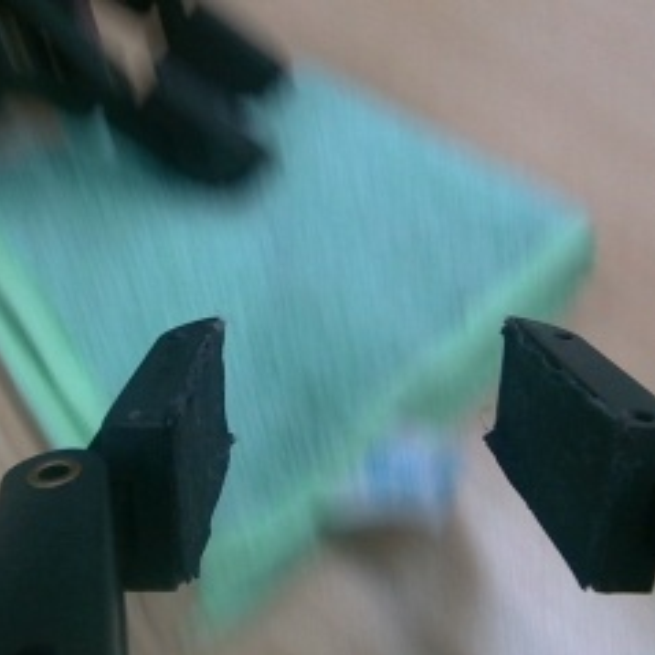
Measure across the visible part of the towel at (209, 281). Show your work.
Physical size ≈ 12.9 cm
Opposite edges: (41, 430), (401, 113)
Size in the image = sqrt((401 - 41)^2 + (430 - 113)^2) = 480 px
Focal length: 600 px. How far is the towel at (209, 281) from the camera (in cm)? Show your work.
Distance = focal length * physical size / size in the image = 600 * 12.9 / 480 = 16.1 cm
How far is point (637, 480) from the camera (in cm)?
6.8
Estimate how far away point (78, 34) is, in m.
0.13
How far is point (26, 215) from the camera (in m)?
0.16
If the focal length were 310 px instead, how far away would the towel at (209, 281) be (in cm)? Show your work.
Distance = focal length * physical size / size in the image = 310 * 12.9 / 480 = 8.3 cm
